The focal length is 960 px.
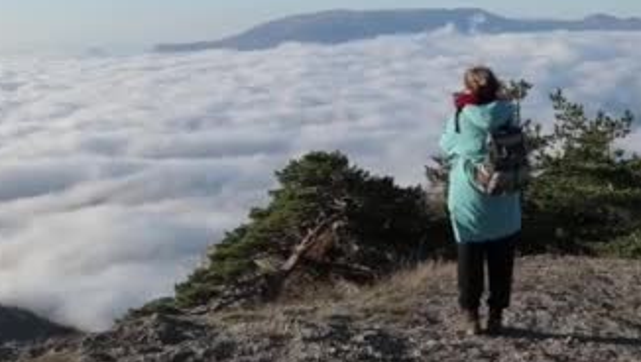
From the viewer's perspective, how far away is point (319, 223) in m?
18.5

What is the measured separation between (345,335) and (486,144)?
7.85ft

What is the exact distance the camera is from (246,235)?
63.6ft

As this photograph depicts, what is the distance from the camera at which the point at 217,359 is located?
29.1ft

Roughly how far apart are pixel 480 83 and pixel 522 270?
4.71 m

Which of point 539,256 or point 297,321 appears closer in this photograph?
point 297,321

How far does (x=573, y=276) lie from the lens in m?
12.0

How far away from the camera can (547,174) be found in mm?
22649

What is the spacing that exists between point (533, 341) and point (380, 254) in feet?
26.6

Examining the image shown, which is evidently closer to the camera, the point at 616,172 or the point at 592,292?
the point at 592,292

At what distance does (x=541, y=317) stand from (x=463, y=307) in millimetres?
1063

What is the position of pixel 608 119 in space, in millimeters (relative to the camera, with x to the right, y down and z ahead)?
(7059, -1514, 24138)

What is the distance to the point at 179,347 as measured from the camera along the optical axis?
30.5 ft

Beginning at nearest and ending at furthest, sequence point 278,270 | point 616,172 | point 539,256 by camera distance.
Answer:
point 539,256, point 278,270, point 616,172

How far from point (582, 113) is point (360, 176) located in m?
8.87

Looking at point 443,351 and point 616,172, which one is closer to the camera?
point 443,351

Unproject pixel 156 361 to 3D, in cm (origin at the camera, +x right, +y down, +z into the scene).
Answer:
(-152, 167, 883)

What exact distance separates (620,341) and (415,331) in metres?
1.92

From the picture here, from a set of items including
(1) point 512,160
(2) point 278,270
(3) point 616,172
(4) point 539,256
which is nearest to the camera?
(1) point 512,160

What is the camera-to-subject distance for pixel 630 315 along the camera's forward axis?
10109 millimetres

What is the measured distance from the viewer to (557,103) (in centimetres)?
2611

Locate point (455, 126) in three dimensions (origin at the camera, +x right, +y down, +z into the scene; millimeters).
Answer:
(1210, -486, 8785)

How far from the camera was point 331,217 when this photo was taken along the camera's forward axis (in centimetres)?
1834
